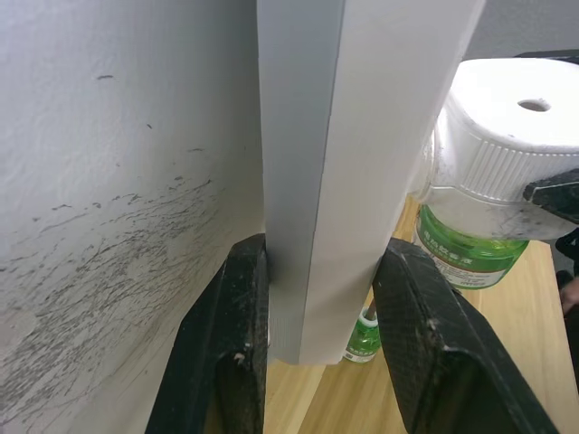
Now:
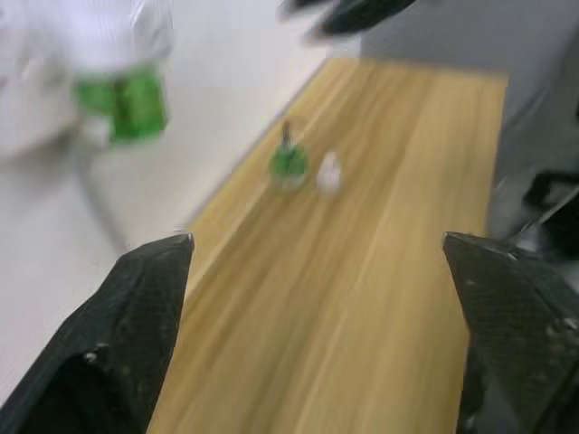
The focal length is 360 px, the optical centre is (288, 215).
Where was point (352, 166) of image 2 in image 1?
hidden
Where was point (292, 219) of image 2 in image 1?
[364, 409]
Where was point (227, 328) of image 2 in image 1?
out of view
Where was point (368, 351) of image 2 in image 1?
out of view
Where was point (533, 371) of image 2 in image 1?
on the gripper
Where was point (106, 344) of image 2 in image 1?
on the gripper
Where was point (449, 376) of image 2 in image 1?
out of view
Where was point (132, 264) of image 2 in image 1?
on the gripper
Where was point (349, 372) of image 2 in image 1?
out of view
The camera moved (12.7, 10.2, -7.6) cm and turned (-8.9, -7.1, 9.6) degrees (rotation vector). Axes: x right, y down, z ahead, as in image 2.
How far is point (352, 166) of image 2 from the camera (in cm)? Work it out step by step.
Same point in image 1: hidden, so can't triangulate
Estimated depth ≈ 45.3 cm
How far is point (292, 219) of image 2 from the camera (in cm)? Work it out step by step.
Same point in image 1: (364, 409)
Lens distortion: small
Without the rotation = (364, 409) rotated by (8.9, 7.1, -9.6) degrees = (432, 330)
Disparity in x = 432 - 292 = 140 px
Pixels from centre = 432 - 288 = 144 px
Depth = (focal length · move right - pixels from centre · move ahead) / disparity = (360 · 12.7 - 144 · (-7.6)) / 140 = (4572 - (-1094.4)) / 140 = 5666.4 / 140 = 40.5 cm
